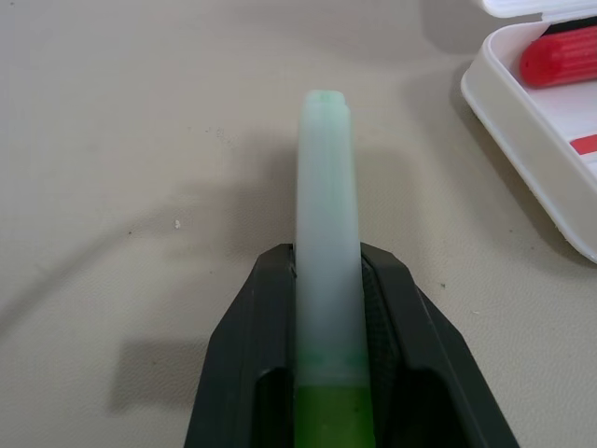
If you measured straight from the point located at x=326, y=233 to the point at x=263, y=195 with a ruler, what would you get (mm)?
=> About 40 mm, straight-line.
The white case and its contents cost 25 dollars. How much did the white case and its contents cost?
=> 25 dollars
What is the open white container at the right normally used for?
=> It is normally used for storing and carrying small items.
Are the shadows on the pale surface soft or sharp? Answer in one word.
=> Soft
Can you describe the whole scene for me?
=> A dark gripper is around a long, pale, translucent object with a green lower end, above a plain beige-grey surface. At the upper right is part of an open white case with a red, rounded object inside.
